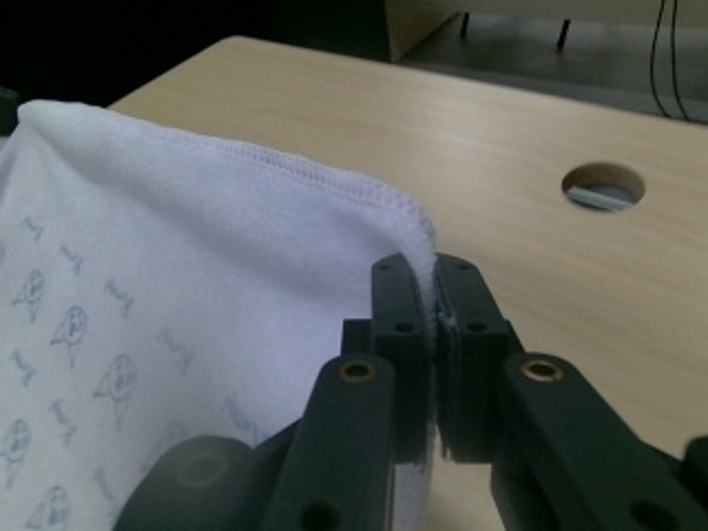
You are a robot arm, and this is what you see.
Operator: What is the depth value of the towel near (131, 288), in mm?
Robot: 177
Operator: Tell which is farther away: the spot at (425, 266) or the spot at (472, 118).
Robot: spot at (472, 118)
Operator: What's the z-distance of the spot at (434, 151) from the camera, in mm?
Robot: 371
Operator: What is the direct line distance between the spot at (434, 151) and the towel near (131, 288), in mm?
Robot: 260
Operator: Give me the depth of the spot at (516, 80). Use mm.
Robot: 1568
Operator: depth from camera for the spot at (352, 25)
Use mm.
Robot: 1249
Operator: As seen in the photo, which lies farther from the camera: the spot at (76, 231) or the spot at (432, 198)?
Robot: spot at (432, 198)
